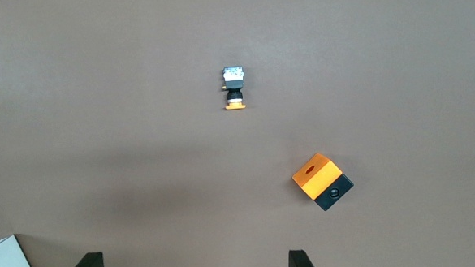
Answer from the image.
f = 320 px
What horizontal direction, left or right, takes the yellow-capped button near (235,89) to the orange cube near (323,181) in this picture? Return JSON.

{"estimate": "right"}

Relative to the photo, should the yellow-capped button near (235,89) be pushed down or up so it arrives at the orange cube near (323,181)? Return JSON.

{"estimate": "down"}

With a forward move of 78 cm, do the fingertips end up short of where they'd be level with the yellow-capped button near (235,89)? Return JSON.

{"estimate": false}

